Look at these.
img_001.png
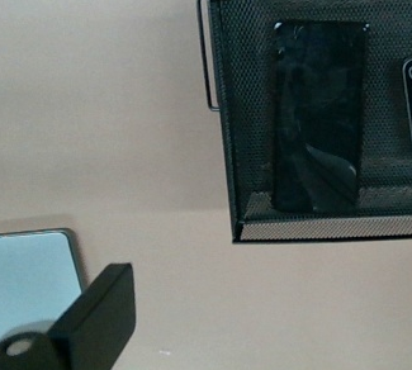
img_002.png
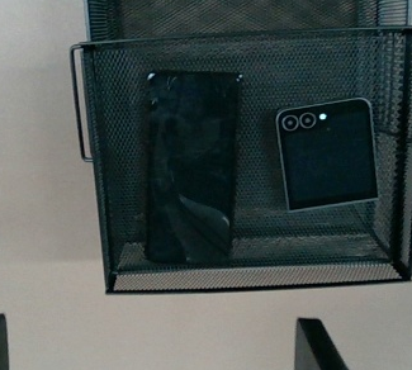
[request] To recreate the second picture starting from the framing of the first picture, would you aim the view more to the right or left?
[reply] right
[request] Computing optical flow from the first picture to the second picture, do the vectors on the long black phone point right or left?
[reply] left
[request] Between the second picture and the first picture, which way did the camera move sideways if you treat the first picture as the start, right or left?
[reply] right
